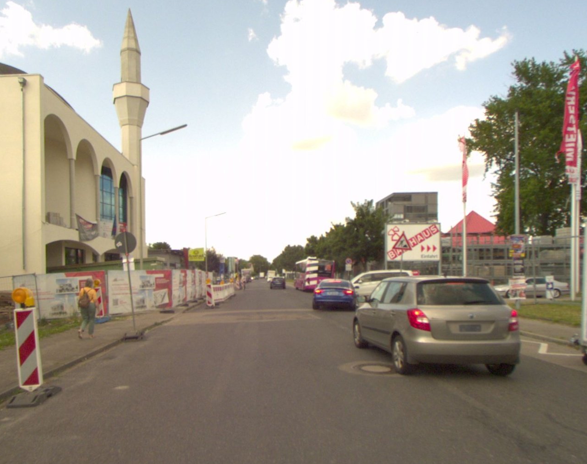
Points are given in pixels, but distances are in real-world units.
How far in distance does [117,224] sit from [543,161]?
36.4 meters

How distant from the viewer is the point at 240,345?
33.5ft

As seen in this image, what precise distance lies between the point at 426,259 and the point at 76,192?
26687 millimetres

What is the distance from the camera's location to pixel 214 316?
17.4 m

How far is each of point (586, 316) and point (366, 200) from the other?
142 feet

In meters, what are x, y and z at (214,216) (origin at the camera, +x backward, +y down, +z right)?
(-47.57, -1.73, -9.43)

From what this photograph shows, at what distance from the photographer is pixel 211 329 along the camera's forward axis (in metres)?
13.0

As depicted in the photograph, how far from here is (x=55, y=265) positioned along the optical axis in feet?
81.8

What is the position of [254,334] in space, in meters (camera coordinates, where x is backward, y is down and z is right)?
(-12.25, 3.08, -1.24)

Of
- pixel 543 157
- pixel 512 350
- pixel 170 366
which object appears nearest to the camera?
pixel 512 350

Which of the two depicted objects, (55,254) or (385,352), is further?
(55,254)

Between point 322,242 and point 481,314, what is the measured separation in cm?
6363

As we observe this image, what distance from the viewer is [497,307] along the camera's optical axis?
5.46 meters

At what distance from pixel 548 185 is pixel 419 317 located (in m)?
42.3

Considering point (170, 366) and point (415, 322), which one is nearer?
point (415, 322)

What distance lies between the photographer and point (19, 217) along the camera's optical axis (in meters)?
19.3

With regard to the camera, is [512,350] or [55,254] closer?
[512,350]

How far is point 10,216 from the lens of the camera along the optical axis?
63.0ft

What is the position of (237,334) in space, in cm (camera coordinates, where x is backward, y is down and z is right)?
(-1172, 295, -170)

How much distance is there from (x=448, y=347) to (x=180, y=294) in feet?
54.1

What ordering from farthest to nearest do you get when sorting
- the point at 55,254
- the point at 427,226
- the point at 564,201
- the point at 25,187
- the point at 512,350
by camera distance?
the point at 564,201
the point at 427,226
the point at 55,254
the point at 25,187
the point at 512,350

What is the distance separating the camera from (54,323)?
14613mm

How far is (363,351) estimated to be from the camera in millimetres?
8399
